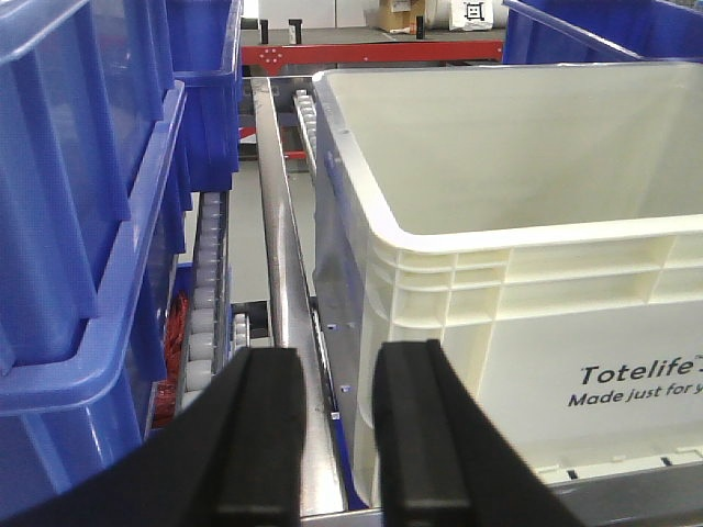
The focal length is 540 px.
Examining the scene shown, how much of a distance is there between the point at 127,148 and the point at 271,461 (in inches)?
14.84

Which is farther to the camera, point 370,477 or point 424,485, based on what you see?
point 370,477

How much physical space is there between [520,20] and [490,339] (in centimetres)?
93.0

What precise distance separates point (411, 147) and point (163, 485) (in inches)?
18.64

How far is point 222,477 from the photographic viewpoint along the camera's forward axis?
0.260 feet

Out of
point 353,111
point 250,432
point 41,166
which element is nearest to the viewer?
point 250,432

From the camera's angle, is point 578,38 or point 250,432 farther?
point 578,38

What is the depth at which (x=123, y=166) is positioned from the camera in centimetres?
39.5

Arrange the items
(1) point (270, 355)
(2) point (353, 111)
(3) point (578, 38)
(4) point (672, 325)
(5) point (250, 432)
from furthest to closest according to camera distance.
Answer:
(3) point (578, 38) > (2) point (353, 111) > (4) point (672, 325) > (1) point (270, 355) > (5) point (250, 432)

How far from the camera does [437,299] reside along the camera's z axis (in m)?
0.274

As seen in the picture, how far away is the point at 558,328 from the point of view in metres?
0.304

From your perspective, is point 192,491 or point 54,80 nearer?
point 192,491

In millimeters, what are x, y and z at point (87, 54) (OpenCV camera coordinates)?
(-139, -103, 301)

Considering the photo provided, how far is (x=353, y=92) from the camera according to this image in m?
0.483

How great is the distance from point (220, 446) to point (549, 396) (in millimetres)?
309

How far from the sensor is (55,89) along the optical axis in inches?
10.27

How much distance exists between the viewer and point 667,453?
0.408 metres

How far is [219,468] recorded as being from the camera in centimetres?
7.9

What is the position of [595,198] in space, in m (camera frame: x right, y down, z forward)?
(0.279, -0.046, 0.591)

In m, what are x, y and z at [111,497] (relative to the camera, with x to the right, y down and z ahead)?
(-0.028, 0.032, 0.067)

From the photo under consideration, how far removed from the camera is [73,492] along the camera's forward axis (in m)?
0.069

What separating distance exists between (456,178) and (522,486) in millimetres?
492

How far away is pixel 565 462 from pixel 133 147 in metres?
0.403
